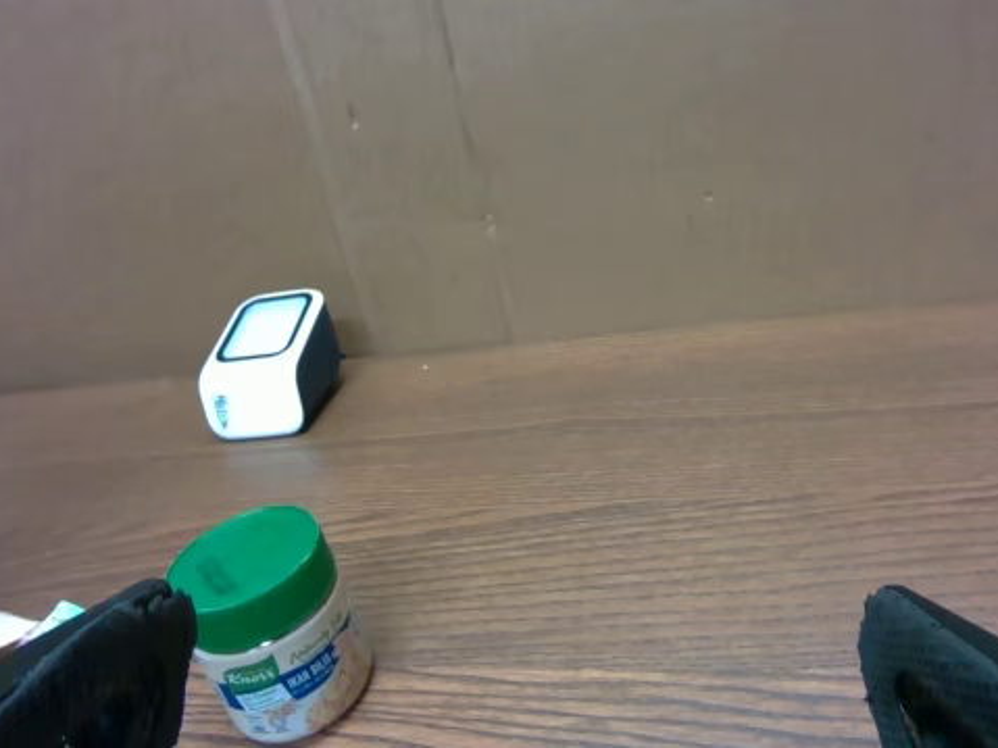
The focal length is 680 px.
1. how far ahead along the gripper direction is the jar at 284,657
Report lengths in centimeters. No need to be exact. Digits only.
13
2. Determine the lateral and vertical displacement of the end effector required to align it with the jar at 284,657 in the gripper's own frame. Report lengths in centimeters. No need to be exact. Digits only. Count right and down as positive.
-11, 15
